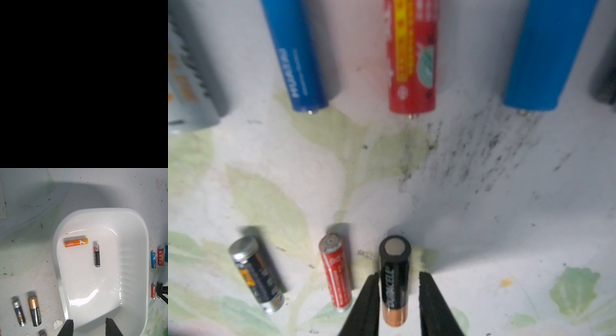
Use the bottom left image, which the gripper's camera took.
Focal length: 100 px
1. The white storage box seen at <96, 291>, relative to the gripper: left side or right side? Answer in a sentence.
The lateral correction needed for the white storage box seen at <96, 291> is to the right.
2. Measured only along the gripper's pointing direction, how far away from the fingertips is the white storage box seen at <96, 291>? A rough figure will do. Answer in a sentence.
Along the gripper's pointing direction, the white storage box seen at <96, 291> lies ahead of the fingertips by 4 inches.
